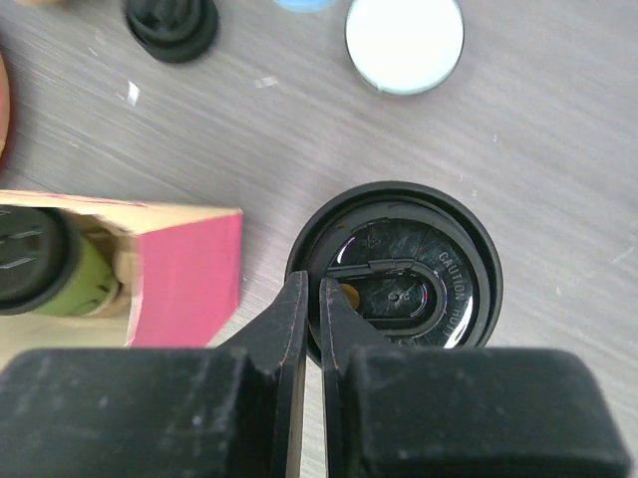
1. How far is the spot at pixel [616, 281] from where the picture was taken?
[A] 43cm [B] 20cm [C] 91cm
[A]
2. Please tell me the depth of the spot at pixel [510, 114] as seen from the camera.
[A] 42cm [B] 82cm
[A]
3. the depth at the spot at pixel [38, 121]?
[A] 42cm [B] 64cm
[A]
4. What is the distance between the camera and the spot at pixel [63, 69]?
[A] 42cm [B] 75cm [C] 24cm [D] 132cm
[A]
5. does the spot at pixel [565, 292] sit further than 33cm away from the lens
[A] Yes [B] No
[A]
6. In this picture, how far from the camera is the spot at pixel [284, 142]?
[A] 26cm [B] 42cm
[B]
